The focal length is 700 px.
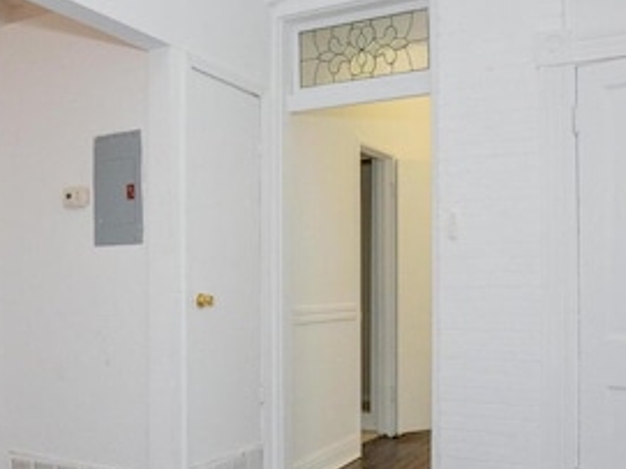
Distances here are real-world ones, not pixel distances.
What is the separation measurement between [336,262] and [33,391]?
7.21 feet

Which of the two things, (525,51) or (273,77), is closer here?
(525,51)

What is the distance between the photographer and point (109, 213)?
3.89m

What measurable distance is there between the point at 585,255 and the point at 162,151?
222 cm

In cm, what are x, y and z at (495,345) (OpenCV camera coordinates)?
(95, 59, 372)

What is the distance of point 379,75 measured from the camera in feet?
14.1

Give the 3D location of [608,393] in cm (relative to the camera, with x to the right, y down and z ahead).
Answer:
(145, 79, 350)

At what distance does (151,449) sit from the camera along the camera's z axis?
3614 millimetres

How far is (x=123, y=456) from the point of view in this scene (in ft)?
12.3

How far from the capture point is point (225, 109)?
4049 mm

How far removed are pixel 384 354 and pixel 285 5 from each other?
2.99 metres

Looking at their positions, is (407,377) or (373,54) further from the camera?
(407,377)

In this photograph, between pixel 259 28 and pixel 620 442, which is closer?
pixel 620 442

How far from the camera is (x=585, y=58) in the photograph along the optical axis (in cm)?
361

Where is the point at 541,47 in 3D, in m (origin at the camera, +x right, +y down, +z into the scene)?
(1.16, -0.95, 3.69)

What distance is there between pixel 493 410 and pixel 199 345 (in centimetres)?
159

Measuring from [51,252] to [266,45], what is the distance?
1.84 meters

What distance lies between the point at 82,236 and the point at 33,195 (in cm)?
47

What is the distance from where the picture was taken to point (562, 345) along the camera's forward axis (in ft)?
11.7

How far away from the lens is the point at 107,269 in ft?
12.8

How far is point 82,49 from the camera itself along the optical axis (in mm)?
4059

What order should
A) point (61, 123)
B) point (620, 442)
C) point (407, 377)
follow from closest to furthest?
point (620, 442) → point (61, 123) → point (407, 377)

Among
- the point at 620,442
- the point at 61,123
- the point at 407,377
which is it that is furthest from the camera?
the point at 407,377
